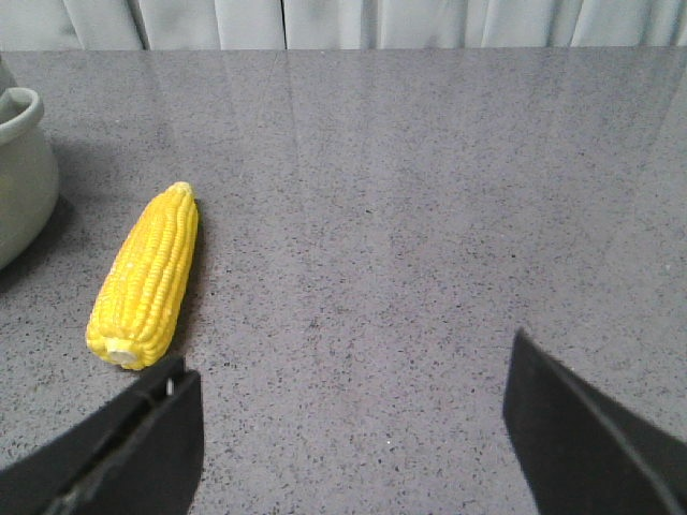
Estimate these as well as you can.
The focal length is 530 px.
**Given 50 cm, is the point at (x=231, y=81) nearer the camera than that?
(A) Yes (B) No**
(B) No

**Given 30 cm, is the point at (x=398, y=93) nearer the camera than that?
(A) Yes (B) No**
(B) No

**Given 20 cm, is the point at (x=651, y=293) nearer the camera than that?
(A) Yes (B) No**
(B) No

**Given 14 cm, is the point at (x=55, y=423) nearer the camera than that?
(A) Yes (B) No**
(B) No

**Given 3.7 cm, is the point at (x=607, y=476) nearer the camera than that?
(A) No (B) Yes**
(A) No

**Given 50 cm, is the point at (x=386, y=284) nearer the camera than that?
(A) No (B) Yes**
(B) Yes

